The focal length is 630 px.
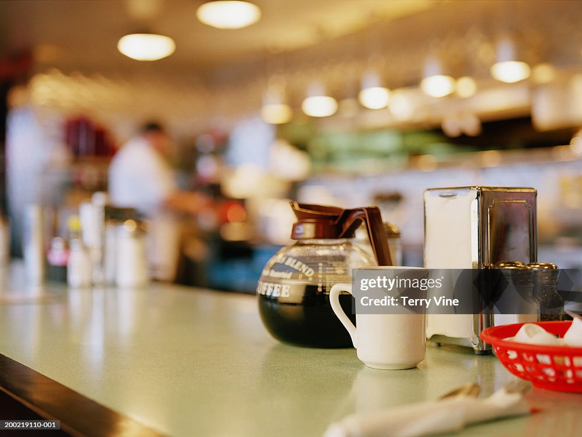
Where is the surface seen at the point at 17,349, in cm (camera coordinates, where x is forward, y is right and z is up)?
(101, -44, -21)

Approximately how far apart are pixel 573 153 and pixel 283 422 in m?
4.45

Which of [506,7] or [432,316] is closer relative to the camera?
[432,316]

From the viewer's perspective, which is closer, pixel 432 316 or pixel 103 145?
pixel 432 316

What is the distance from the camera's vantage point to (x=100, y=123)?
6.48 metres

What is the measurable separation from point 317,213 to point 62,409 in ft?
1.67

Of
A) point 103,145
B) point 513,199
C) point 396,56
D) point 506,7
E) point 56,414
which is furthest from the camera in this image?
point 103,145

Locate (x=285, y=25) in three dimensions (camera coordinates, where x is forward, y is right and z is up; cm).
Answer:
(534, -4, 165)

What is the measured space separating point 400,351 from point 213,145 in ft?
21.3

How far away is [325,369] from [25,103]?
6.12m

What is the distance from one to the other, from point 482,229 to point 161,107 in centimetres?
640

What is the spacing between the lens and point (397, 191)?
5.69 meters

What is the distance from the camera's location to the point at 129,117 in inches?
264

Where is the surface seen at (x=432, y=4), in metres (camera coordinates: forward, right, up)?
(4.68, 1.06, 1.60)

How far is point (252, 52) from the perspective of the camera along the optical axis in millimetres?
6345

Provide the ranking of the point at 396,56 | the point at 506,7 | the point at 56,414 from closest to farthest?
the point at 56,414, the point at 506,7, the point at 396,56

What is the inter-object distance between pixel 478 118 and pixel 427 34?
0.85 metres

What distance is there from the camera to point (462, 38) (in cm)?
494

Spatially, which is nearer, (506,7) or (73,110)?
(506,7)

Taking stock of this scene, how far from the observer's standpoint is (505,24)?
15.0ft

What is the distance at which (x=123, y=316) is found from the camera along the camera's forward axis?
56.3 inches

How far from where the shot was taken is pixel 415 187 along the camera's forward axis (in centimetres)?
567

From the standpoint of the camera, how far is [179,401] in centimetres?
69
